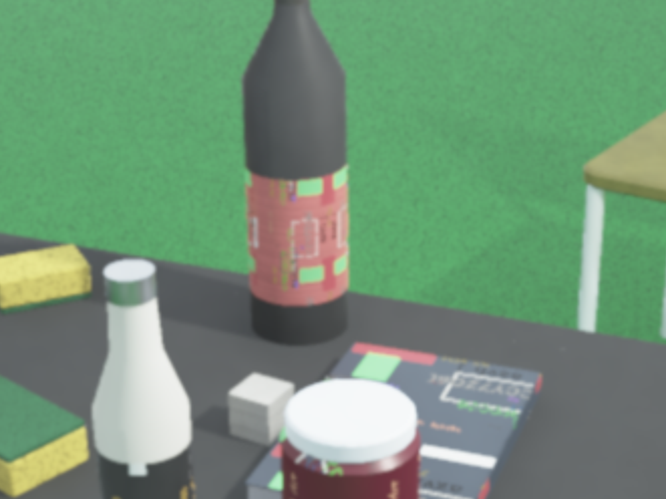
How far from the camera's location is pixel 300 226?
3.913ft

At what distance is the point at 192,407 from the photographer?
44.87 inches

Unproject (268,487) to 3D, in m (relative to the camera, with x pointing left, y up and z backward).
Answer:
(0.046, -0.170, -0.996)

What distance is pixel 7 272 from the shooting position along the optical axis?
130.7 cm

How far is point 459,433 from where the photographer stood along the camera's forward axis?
3.488 feet

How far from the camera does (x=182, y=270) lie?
1.39m

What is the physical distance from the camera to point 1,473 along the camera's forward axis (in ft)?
3.33

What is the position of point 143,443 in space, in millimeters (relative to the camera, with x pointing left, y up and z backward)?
(114, -117, -842)

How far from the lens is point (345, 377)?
3.758ft

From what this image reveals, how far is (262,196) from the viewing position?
119.2 cm

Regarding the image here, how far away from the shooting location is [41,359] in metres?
1.22
